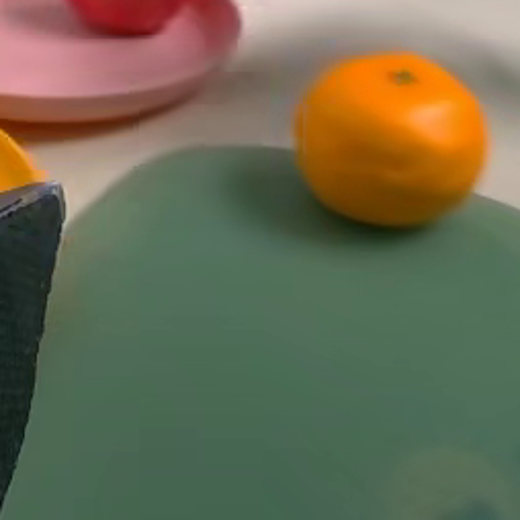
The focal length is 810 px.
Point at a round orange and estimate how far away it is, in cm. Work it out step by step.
Location: (390, 136)
Endpoints: (295, 140), (488, 140)
Apparent size = 488 - 295 = 193 px
Real size ≈ 7.5 cm
Distance = focal length × real size / apparent size = 810 × 7.5 / 193 = 31.5 cm
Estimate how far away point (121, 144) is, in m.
0.353
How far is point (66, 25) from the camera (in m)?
0.442
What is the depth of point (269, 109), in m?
0.390
